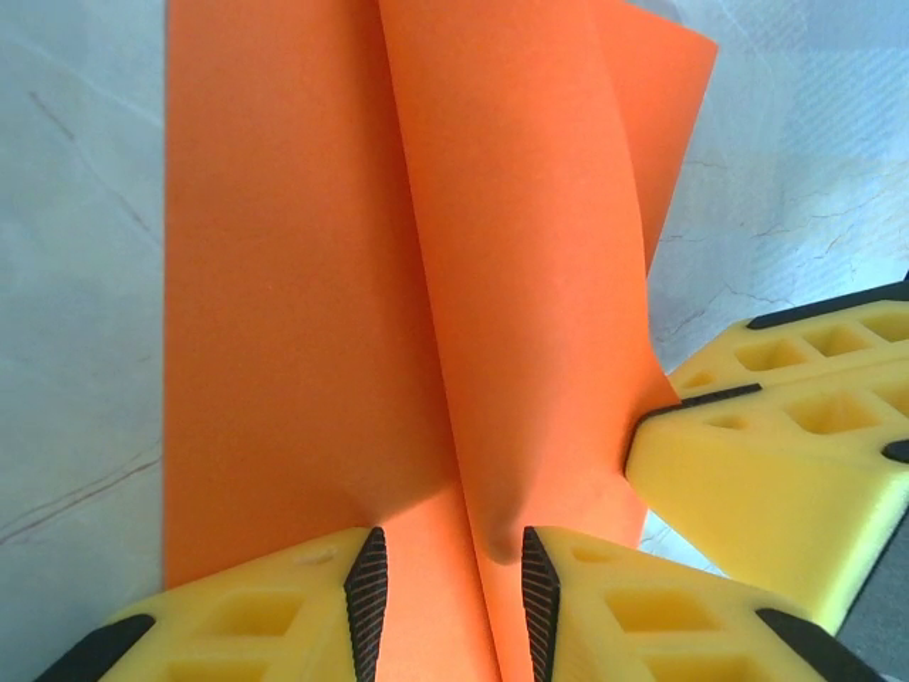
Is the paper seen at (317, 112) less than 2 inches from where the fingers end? no
